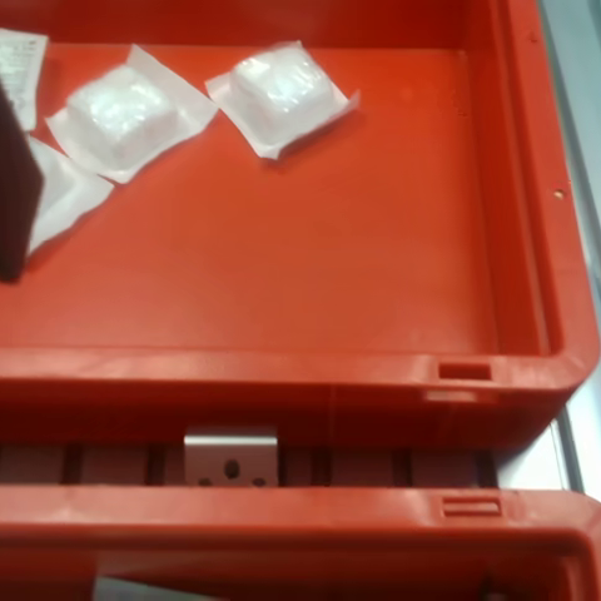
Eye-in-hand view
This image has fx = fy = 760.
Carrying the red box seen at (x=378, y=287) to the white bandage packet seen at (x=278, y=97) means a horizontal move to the left in the frame.
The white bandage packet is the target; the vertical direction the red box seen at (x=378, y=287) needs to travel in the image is up.
